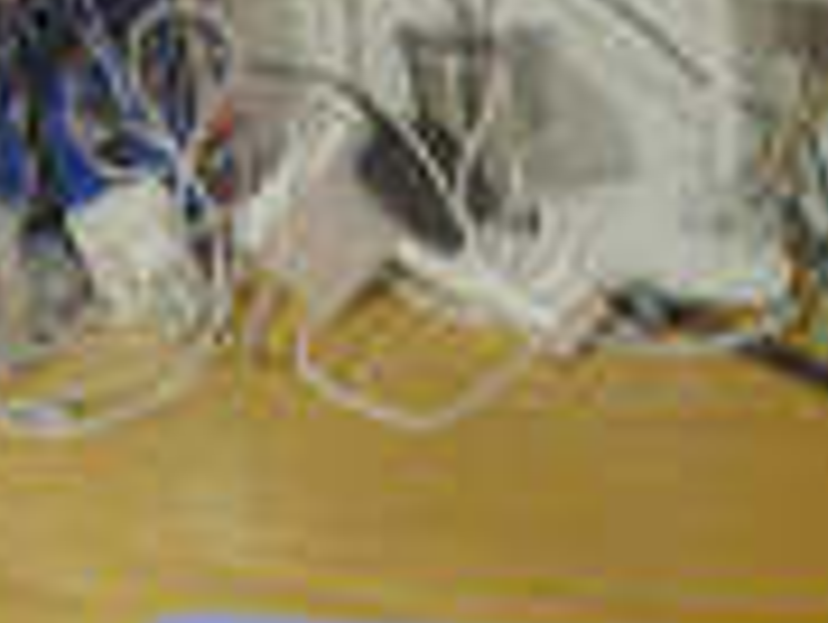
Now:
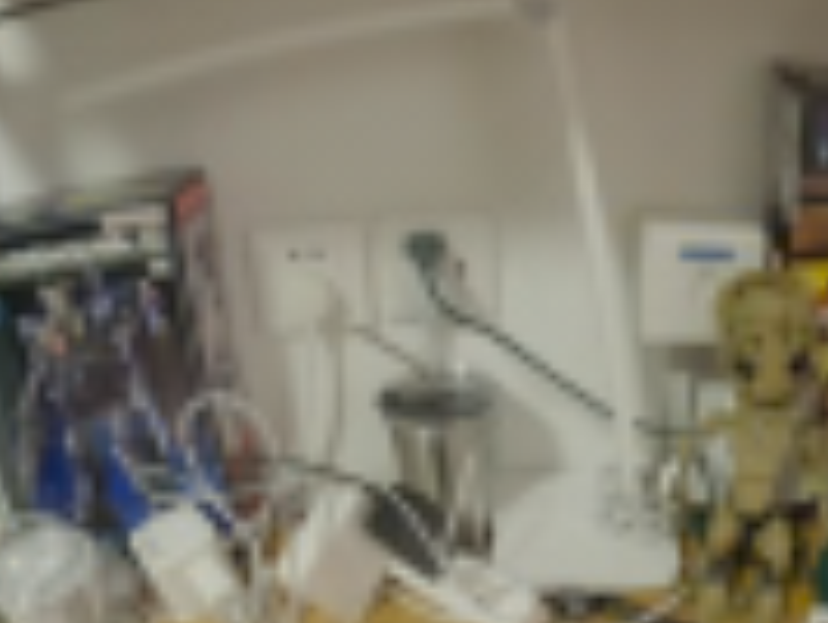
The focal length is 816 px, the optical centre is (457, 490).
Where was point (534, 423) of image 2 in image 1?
[601, 108]
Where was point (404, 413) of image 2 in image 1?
[427, 46]
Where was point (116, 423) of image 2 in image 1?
[70, 82]
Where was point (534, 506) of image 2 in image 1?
[596, 203]
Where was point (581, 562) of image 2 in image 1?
[655, 257]
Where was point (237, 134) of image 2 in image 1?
out of view
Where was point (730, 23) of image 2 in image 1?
out of view
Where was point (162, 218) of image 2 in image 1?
out of view
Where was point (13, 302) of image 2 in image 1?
out of view
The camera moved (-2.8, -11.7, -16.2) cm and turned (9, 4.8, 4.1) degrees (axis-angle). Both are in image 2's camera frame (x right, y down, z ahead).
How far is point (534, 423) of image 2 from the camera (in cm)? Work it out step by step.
Match in image 1: (601, 108)
Lens distortion: too large to triangulate
Depth: about 67.2 cm
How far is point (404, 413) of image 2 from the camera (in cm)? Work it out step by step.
Match in image 1: (427, 46)
Lens distortion: too large to triangulate
Depth: about 58.2 cm
